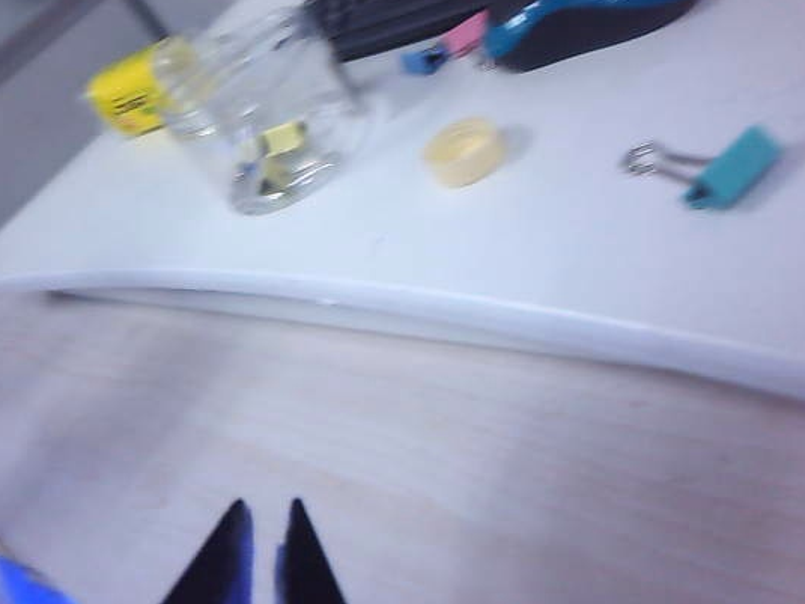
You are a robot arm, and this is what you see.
the teal clip at (730,175) left/right from fingers: Right: 12.0 cm
depth reading for the teal clip at (730,175): 19.9 cm
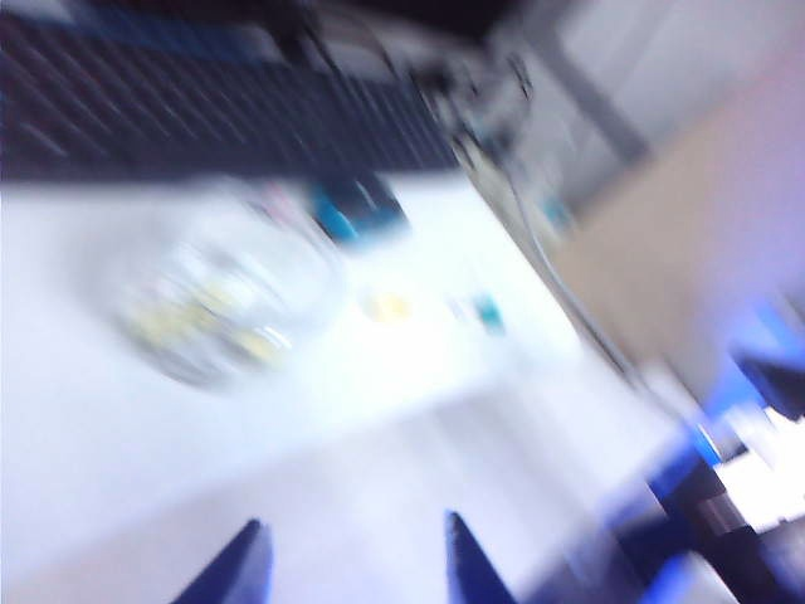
the black keyboard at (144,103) left/right from fingers: Left: 17.3 cm
depth reading for the black keyboard: 38.3 cm
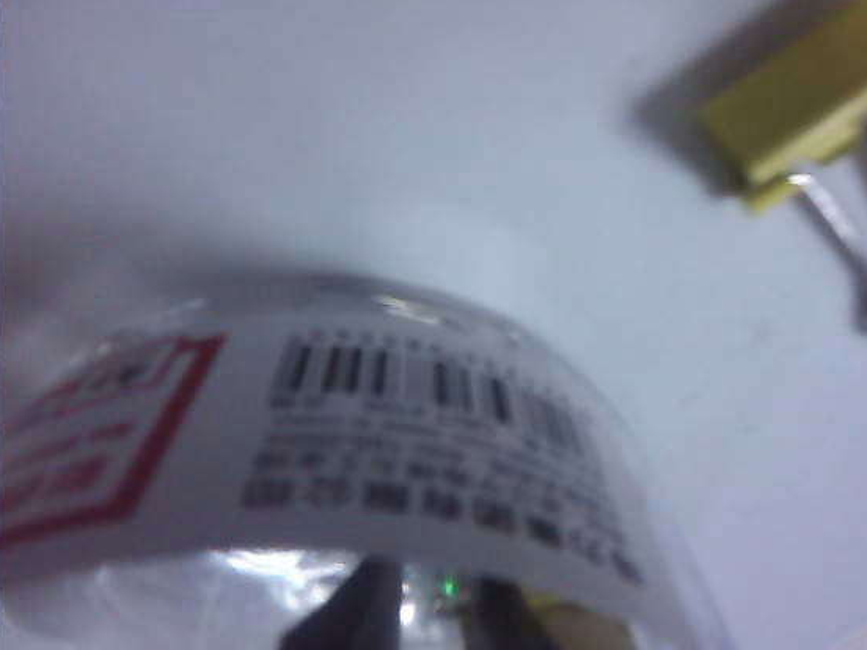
the clip at (822,99) left/right from fingers: Right: 4.2 cm
depth reading for the clip at (822,99): 7.5 cm
